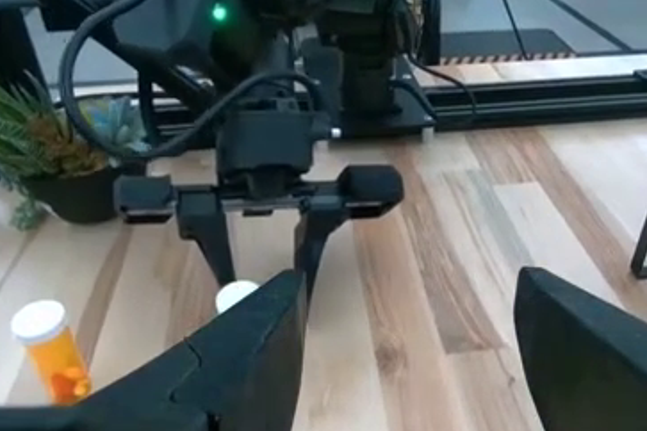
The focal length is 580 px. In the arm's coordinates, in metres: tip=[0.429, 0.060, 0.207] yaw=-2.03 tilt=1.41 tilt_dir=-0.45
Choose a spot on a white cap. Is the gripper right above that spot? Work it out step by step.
White cap: at (40, 319)
Going straight down, the gripper lands: below the image
Gap right in the image: about -0.188 m
Gap up in the image: about 0.147 m
Image right, in the arm's axes = (cos(yaw), sin(yaw)) = (cos(-2.03), sin(-2.03)) = (-0.443, -0.896)
Image up, in the arm's axes = (-sin(yaw), cos(yaw)) = (0.896, -0.443)
Move = gap right * image right + gap up * image up = -0.188 * (-0.443, -0.896) + 0.147 * (0.896, -0.443) = (0.215, 0.103) m
Goal = tip + move = (0.429, 0.060) + (0.215, 0.103) = (0.644, 0.163) m
Distance to move = sqrt(0.215^2 + 0.103^2) = 0.238 m
Lined up (within 0.02 m)? 0.238 >= 0.02, so no
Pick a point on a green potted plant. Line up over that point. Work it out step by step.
Green potted plant: at (20, 138)
Going straight down, the gripper lands: below the image
Gap right in the image: about -0.263 m
Gap up in the image: about 0.296 m
Image right, in the arm's axes = (cos(yaw), sin(yaw)) = (cos(-2.03), sin(-2.03)) = (-0.443, -0.896)
Image up, in the arm's axes = (-sin(yaw), cos(yaw)) = (0.896, -0.443)
Move = gap right * image right + gap up * image up = -0.263 * (-0.443, -0.896) + 0.296 * (0.896, -0.443) = (0.382, 0.105) m
Goal = tip + move = (0.429, 0.060) + (0.382, 0.105) = (0.811, 0.165) m
Distance to move = sqrt(0.382^2 + 0.105^2) = 0.396 m
Lined up before the move (within 0.02 m)? 0.396 >= 0.02, so no
